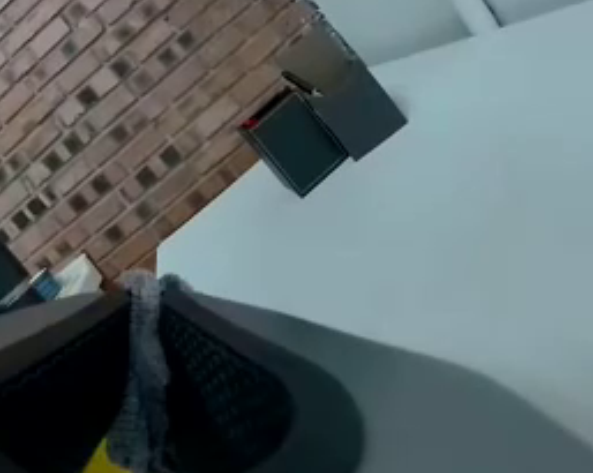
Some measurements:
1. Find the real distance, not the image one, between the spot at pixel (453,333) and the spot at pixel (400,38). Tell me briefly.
About 58.3 cm apart.
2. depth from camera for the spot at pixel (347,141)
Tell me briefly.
Somewhere near 43.3 cm.
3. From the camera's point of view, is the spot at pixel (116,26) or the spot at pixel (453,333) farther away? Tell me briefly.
Farther: the spot at pixel (116,26)
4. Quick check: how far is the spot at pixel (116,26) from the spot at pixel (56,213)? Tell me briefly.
The distance is about 47.6 cm.
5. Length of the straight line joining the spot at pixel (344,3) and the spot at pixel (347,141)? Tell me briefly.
Somewhere around 40.7 cm.
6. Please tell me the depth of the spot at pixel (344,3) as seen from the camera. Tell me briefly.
Depth: 63.8 cm.
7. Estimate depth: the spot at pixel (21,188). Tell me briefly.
The depth is 64.8 cm.
